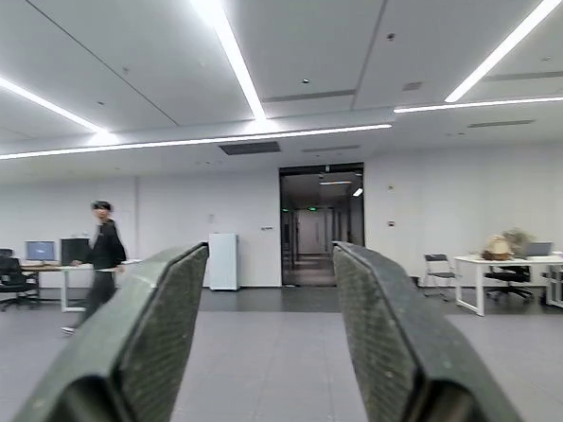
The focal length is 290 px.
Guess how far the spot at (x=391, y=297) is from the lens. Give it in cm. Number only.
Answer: 6.3
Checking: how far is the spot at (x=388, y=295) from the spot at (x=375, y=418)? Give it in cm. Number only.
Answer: 3.0
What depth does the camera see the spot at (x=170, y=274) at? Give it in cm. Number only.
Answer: 6.9
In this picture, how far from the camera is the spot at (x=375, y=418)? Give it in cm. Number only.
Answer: 6.5
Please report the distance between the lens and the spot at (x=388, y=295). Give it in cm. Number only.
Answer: 6.4
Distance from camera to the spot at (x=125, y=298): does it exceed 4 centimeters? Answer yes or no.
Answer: yes
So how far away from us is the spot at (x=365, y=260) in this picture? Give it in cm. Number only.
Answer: 7.5
